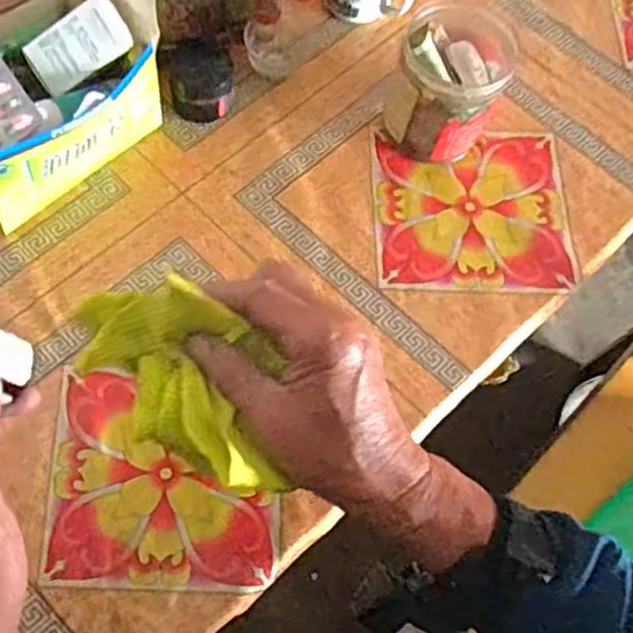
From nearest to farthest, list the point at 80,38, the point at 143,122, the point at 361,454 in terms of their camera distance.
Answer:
the point at 361,454, the point at 80,38, the point at 143,122

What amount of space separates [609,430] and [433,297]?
27.53 inches

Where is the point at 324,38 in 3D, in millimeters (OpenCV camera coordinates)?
(4, -237, 666)

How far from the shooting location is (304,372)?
0.380 meters

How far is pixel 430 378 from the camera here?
55.1 centimetres

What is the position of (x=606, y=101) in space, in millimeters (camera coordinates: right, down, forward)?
(243, -180, 681)

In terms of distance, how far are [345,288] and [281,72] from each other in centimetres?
20.6

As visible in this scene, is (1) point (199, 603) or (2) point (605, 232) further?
(2) point (605, 232)

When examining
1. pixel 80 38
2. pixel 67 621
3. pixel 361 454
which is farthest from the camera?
pixel 80 38

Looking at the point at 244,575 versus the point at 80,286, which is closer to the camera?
the point at 244,575

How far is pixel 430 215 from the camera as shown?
60.8cm

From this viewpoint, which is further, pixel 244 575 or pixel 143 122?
pixel 143 122

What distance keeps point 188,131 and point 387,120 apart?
0.537 ft

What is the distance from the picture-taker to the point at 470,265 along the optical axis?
0.595 meters

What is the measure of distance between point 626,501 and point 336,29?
737mm

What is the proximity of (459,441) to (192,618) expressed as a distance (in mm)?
1093

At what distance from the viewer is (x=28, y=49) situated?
20.25 inches

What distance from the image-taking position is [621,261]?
173.4cm

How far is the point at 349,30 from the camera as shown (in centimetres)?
67.4

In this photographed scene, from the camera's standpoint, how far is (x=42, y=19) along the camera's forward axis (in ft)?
1.757

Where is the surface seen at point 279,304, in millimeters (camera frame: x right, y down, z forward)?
(-20, -5, 391)

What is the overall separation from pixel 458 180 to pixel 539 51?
154mm

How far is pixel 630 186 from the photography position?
0.644m
